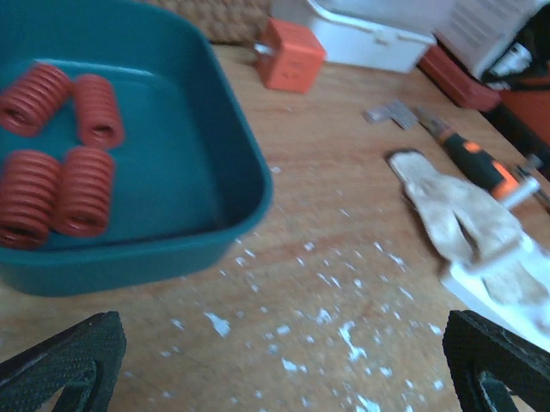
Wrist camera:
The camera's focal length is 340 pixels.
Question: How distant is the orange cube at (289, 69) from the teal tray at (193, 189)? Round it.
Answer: 21 centimeters

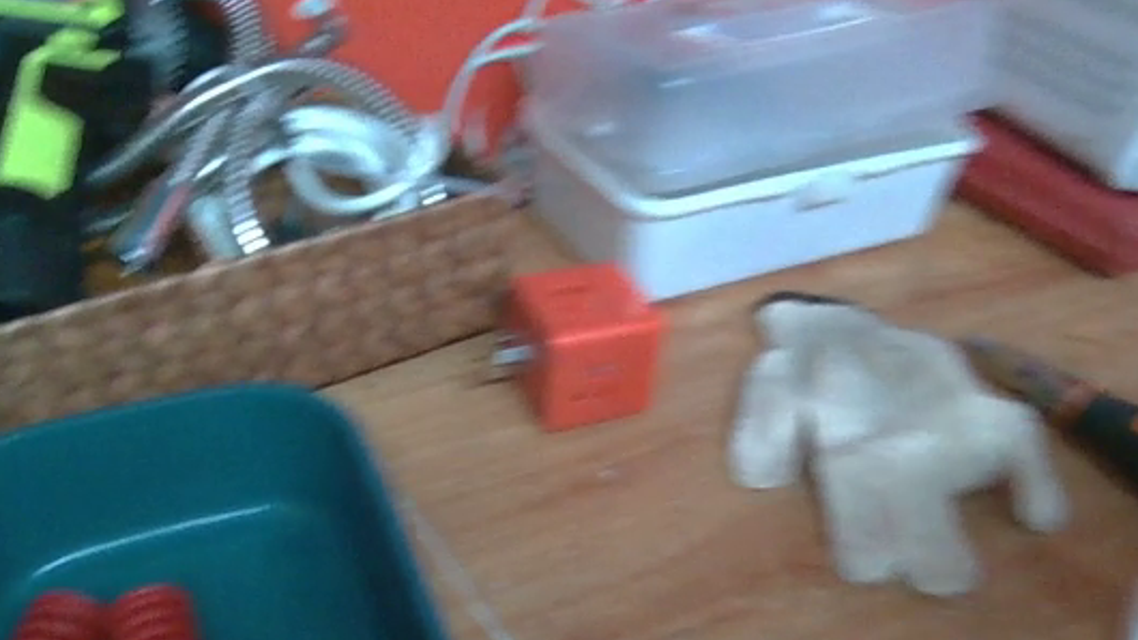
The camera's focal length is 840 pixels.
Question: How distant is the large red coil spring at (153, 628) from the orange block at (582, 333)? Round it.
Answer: 22 centimeters

